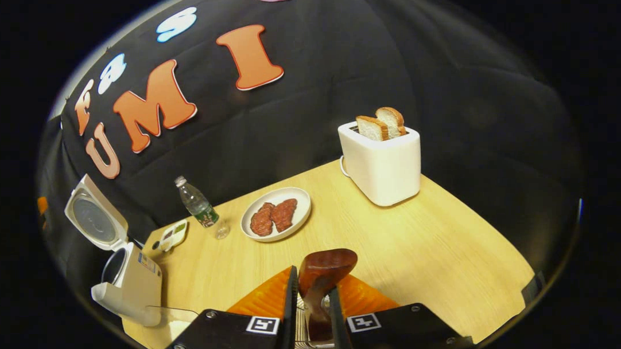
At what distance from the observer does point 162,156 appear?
532 mm

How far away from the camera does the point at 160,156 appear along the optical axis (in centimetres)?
52.8

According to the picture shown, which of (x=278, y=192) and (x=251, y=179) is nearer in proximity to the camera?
(x=278, y=192)

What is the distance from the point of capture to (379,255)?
10.74 inches

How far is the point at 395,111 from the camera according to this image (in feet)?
1.014

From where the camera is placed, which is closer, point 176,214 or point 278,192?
point 278,192

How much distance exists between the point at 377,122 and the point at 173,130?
63.6 cm

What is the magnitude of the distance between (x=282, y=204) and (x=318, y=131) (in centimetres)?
31.5

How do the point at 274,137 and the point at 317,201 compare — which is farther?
the point at 274,137

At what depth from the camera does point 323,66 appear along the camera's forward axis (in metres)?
0.514

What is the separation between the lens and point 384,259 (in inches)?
10.24

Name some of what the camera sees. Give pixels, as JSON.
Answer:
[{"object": "wire chopstick holder", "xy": [299, 333]}]

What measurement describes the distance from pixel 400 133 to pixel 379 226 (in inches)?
8.13

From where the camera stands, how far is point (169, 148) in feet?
1.727

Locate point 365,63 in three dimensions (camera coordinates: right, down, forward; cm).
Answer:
(19.8, -45.1, 52.3)

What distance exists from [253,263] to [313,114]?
53.2 cm

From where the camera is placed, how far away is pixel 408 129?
319 mm

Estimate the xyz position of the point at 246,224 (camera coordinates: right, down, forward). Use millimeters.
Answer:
(-170, 151, 451)
